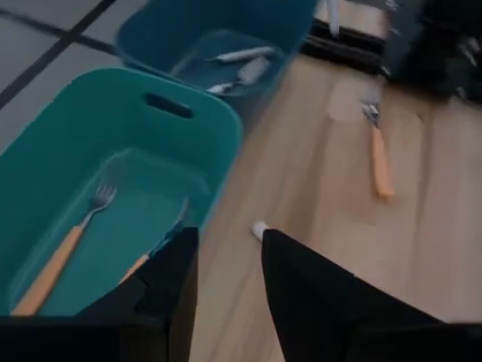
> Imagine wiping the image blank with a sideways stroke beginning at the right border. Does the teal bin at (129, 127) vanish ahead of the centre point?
no
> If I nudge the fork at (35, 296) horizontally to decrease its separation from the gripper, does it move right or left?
right
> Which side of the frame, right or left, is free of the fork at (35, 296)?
right
